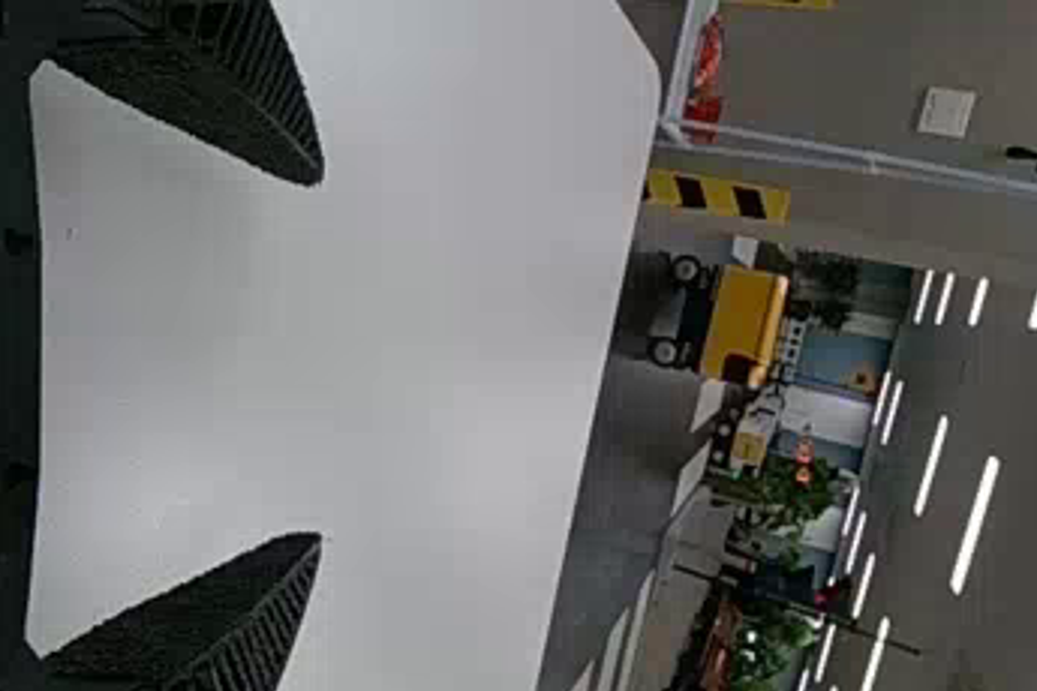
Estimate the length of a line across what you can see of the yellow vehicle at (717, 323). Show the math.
True span ≈ 69.6 cm
Endpoints: (705, 373), (732, 265)
Apparent span = √((732 - 705)² + (373 - 265)²) = 111 px
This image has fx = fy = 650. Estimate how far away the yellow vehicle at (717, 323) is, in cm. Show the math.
Distance = focal length × true span / apparent span = 650 × 69.6 / 111 = 407.6 cm
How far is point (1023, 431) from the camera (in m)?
5.250
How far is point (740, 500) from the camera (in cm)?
860.1
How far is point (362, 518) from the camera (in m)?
0.304
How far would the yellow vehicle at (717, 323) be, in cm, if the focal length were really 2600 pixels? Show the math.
Distance = focal length × true span / apparent span = 2600 × 69.6 / 111 = 1630.3 cm
